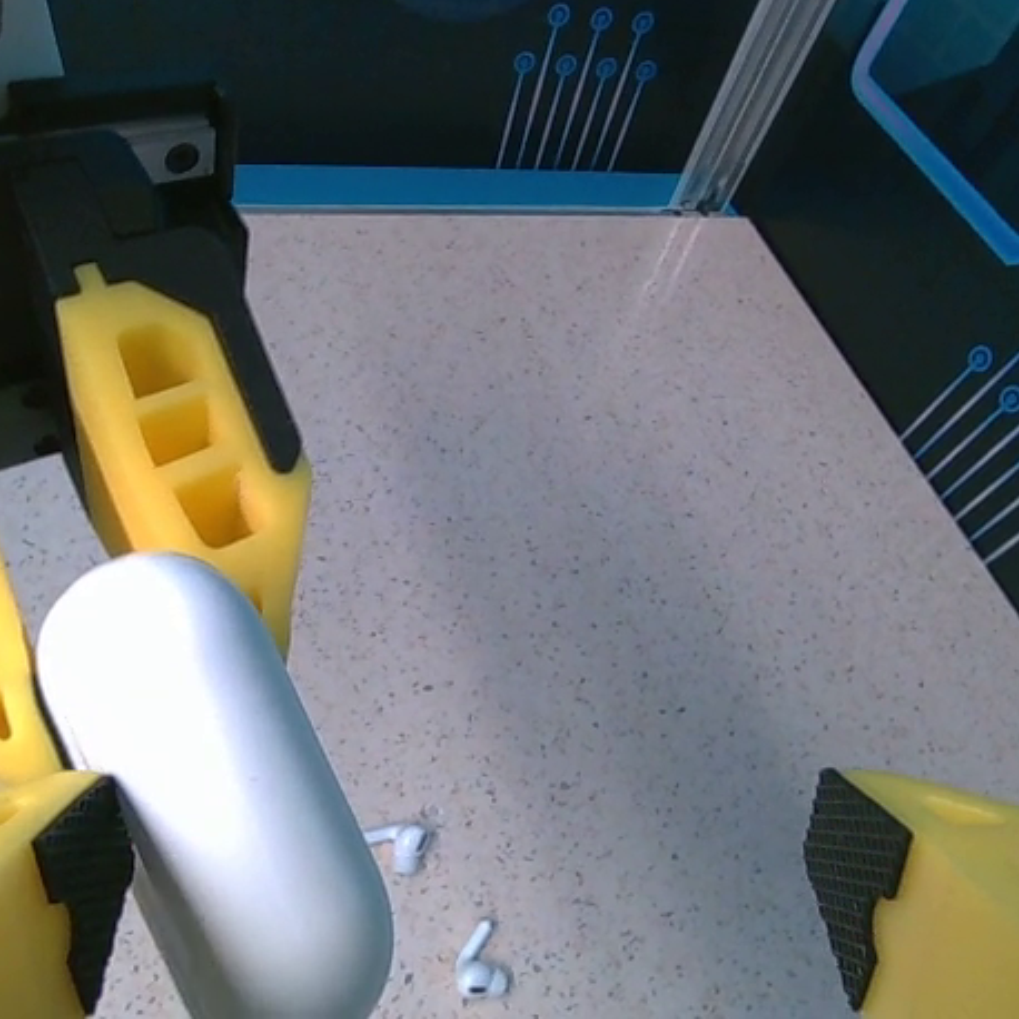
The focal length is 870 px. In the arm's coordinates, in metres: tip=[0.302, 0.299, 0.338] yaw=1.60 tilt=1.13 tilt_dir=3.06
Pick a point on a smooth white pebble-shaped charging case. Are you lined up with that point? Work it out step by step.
Smooth white pebble-shaped charging case: at (165, 684)
Spot straight below the gripper: below the image
Offset right in the image: about -0.034 m
Offset up in the image: about 0.012 m
Image right, in the arm's axes = (cos(yaw), sin(yaw)) = (cos(1.60), sin(1.60)) = (-0.029, 1.000)
Image up, in the arm's axes = (-sin(yaw), cos(yaw)) = (-1.000, -0.029)
Move = offset right * image right + offset up * image up = -0.034 * (-0.029, 1.000) + 0.012 * (-1.000, -0.029) = (-0.011, -0.034) m
New position = tip + move = (0.302, 0.299) + (-0.011, -0.034) = (0.291, 0.265) m
Distance to move = sqrt((-0.011)^2 + (-0.034)^2) = 0.036 m
Lined up (within 0.02 m)? 0.036 >= 0.02, so no
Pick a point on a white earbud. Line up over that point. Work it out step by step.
White earbud: at (481, 980)
Spot straight below the gripper: below the image
Offset right in the image: about 0.079 m
Offset up in the image: about 0.034 m
Image right, in the arm's axes = (cos(yaw), sin(yaw)) = (cos(1.60), sin(1.60)) = (-0.029, 1.000)
Image up, in the arm's axes = (-sin(yaw), cos(yaw)) = (-1.000, -0.029)
Move = offset right * image right + offset up * image up = 0.079 * (-0.029, 1.000) + 0.034 * (-1.000, -0.029) = (-0.036, 0.078) m
New position = tip + move = (0.302, 0.299) + (-0.036, 0.078) = (0.266, 0.377) m
Distance to move = sqrt((-0.036)^2 + 0.078^2) = 0.086 m
Lined up to begin with (within 0.02 m)? 0.086 >= 0.02, so no
